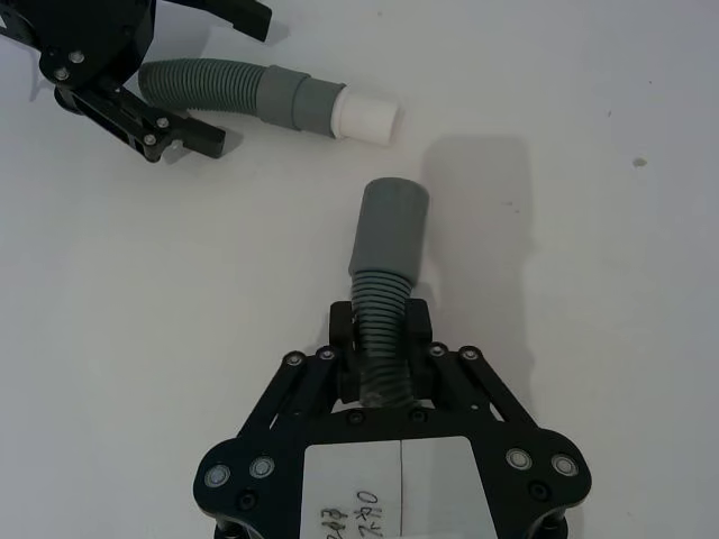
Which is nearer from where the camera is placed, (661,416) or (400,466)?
(400,466)

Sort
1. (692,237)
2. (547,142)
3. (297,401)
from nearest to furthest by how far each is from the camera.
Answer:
1. (297,401)
2. (692,237)
3. (547,142)

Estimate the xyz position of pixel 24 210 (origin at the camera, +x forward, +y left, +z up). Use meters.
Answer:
(0.211, 0.163, 0.028)

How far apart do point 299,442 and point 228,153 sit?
0.463ft

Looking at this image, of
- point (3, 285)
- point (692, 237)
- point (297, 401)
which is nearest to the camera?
point (297, 401)

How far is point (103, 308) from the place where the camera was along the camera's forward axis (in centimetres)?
18.6

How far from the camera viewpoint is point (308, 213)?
0.183 meters

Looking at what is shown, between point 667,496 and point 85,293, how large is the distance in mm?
226

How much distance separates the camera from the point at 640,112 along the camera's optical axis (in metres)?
0.172

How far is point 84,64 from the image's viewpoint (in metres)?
0.166

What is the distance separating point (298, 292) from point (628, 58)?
0.546 feet

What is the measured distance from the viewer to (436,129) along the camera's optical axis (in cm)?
18.6

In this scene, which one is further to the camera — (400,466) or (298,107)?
(298,107)

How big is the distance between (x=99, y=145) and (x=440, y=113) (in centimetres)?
16.6

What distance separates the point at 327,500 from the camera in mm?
92

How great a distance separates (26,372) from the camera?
18.3 centimetres

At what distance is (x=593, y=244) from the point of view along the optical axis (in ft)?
0.520

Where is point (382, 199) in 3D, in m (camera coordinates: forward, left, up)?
(0.170, -0.008, 0.027)

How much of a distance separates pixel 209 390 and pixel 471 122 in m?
0.150

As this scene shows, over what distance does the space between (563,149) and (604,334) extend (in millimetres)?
73

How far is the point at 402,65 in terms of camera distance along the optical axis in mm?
200

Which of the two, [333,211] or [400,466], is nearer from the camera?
[400,466]

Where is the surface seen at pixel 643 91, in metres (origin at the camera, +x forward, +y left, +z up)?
(0.175, -0.113, 0.071)
